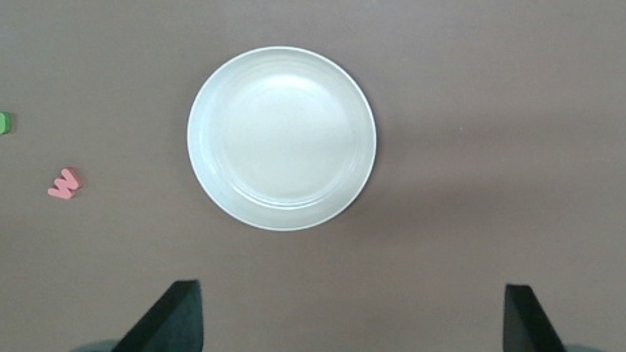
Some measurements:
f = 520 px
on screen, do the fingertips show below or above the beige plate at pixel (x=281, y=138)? In the photo, the fingertips are below the beige plate at pixel (x=281, y=138).
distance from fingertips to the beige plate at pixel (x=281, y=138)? Looks like 41.3 centimetres.
